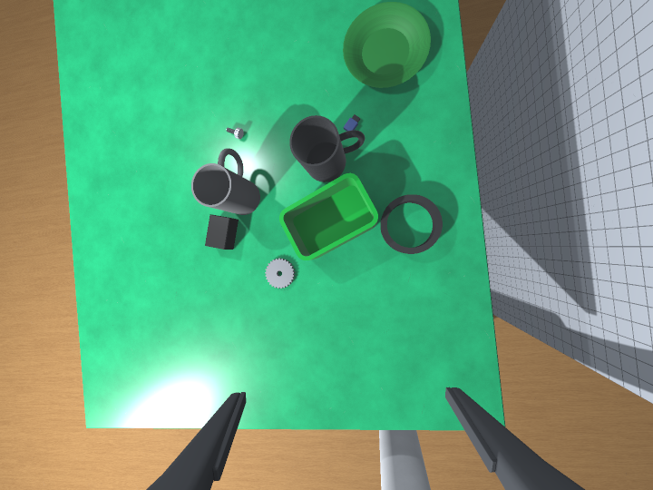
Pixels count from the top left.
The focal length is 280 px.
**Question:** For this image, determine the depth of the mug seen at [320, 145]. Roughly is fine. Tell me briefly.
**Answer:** About 495 millimeters.

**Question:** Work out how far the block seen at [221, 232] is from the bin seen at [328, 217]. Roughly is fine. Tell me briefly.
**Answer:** 191 millimeters or so.

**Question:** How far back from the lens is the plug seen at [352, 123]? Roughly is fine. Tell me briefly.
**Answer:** That's 481 millimeters.

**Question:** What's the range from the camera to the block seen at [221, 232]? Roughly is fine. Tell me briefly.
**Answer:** 493 millimeters, roughly.

